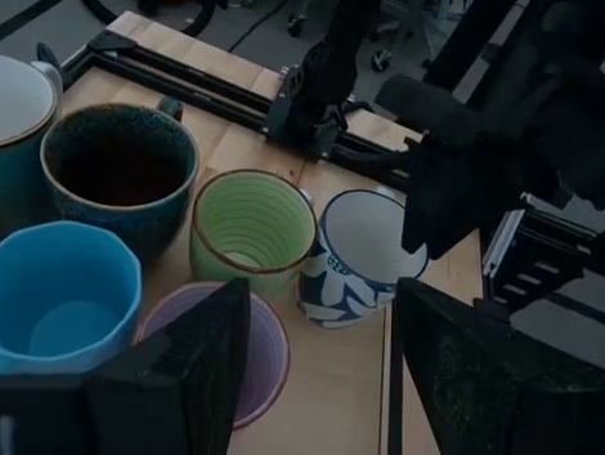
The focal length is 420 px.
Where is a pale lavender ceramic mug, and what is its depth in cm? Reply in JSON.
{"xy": [267, 364], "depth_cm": 25.9}
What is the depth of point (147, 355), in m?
0.066
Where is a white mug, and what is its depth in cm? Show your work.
Location: (353, 224)
Edge pixels: (324, 209), (380, 308)
Span in pixels = sqrt((380 - 324)^2 + (308 - 209)^2) = 114 px
Actual span: about 8.4 cm
Distance = focal length * actual span / span in pixels = 420 * 8.4 / 114 = 30.9 cm
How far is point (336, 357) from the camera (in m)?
0.363
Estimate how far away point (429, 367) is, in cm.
8.6
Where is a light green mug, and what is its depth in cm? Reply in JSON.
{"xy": [255, 221], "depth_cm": 33.5}
